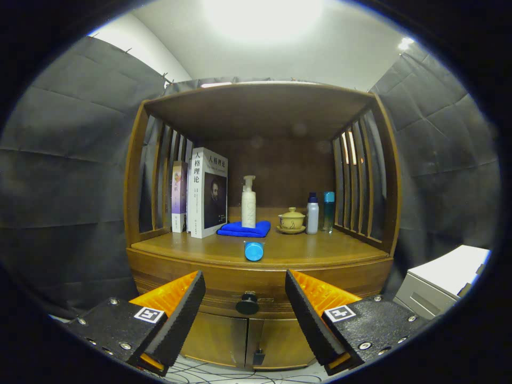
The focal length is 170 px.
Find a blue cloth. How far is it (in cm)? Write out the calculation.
Pixel: (232, 230)
Endpoints: (220, 229), (269, 229)
Apparent span = 269 − 220 = 49 px
Physical span ≈ 14.2 cm
Depth = focal length × physical span / apparent span = 170 × 14.2 / 49 = 49.3 cm
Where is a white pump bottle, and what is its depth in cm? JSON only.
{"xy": [247, 195], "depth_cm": 52.4}
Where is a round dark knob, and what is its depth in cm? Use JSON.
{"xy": [247, 305], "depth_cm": 22.0}
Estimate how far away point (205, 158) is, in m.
0.449
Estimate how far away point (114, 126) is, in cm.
76.1
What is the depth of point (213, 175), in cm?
49.5
